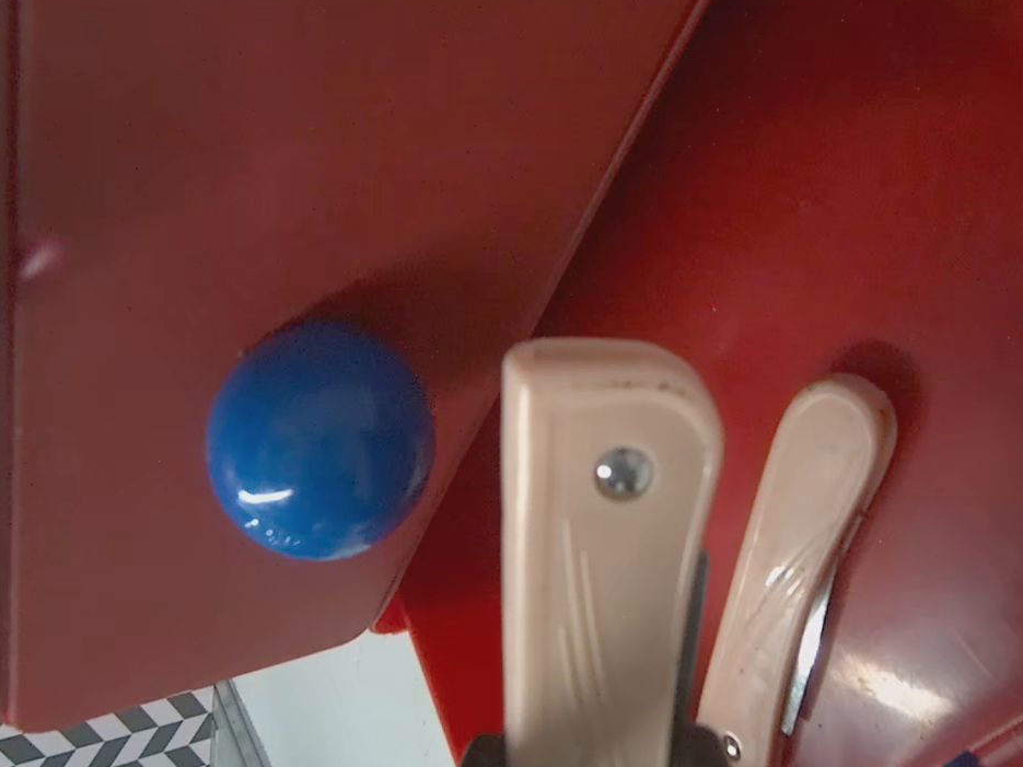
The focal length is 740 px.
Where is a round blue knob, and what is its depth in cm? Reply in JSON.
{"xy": [321, 423], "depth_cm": 9.6}
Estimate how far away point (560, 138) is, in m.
0.102
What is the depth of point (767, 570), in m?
0.156
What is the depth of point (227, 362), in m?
0.103
